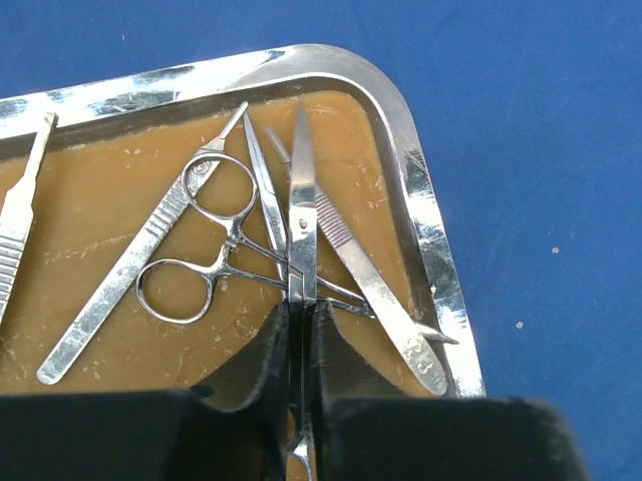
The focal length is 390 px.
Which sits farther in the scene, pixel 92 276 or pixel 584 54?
pixel 584 54

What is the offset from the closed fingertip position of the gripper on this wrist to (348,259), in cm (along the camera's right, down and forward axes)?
(1.6, -1.8, 0.7)

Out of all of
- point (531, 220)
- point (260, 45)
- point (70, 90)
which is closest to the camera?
point (70, 90)

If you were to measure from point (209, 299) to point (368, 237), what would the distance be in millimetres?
67

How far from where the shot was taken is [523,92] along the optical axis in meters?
0.174

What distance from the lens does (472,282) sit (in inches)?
6.75

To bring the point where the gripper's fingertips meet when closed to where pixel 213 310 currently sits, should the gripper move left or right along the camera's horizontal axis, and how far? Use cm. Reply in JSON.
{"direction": "left", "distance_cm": 3.6}

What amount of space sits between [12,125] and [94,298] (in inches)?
2.53

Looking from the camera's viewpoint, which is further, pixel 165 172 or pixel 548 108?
pixel 548 108

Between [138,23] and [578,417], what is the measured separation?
251 millimetres

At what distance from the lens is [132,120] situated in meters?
0.140

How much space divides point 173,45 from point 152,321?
10.5 cm

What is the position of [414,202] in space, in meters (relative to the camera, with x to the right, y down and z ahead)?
(0.035, -0.016, 0.156)

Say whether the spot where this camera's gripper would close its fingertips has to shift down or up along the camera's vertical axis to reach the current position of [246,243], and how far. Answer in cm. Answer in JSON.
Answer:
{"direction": "up", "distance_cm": 2.5}

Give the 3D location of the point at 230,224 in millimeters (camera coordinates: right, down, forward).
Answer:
(-37, -7, 150)

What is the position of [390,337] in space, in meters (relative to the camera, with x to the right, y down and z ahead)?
(0.025, 0.038, 0.157)

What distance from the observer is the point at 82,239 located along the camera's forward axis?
14.2 centimetres

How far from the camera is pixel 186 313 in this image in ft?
0.488

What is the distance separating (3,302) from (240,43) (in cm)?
12.8

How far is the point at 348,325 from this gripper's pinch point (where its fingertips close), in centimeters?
2.2

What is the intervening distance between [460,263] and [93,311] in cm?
14.8

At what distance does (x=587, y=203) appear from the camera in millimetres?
180

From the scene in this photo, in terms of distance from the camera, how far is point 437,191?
0.550 feet

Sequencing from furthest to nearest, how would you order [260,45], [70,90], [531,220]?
1. [531,220]
2. [260,45]
3. [70,90]

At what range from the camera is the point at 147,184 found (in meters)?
0.145

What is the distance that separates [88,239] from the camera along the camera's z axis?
0.466 feet

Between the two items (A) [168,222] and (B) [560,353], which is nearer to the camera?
(A) [168,222]
